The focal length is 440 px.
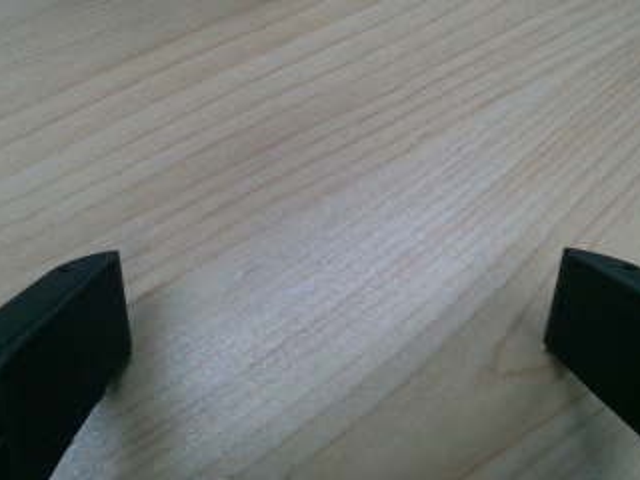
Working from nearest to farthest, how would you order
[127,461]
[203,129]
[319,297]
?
[127,461] < [319,297] < [203,129]

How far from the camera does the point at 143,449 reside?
10.2 centimetres

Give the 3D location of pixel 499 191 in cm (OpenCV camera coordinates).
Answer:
(5.7, -1.6, 14.2)

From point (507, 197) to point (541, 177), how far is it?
0.015 metres

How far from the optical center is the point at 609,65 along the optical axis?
0.558ft

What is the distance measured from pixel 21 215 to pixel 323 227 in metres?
0.094

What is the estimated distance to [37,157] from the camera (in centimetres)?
13.7

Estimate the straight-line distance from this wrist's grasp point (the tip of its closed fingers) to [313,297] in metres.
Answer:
0.012

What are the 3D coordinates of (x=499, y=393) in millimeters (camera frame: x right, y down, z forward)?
(46, 39, 114)

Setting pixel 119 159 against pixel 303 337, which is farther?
pixel 119 159

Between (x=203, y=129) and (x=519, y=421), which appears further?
(x=203, y=129)

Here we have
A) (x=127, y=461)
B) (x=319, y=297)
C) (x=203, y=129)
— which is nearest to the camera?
(x=127, y=461)

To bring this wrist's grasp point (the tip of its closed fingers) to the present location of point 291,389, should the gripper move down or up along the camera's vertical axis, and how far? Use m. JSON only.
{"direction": "down", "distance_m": 0.030}

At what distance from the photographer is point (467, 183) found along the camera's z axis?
0.469 feet

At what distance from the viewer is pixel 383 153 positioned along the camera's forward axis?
14.6cm

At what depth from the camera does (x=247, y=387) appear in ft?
0.361

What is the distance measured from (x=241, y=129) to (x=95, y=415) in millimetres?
97

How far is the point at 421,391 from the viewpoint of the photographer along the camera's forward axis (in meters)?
0.113

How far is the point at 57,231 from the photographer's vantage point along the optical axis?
126 millimetres

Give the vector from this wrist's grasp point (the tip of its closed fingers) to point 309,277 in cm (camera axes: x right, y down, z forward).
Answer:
(-0.5, 0.3, 1.1)

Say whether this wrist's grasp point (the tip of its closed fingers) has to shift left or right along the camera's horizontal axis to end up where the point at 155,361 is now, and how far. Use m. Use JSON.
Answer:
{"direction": "left", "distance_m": 0.045}

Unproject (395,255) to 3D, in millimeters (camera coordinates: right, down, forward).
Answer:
(22, 4, 130)

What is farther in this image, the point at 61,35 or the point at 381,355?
the point at 61,35

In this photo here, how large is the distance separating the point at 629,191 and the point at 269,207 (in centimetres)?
11.5

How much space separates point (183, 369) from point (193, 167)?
6.4 cm

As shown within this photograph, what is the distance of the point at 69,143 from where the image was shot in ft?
0.462

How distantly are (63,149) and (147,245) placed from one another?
4.9cm
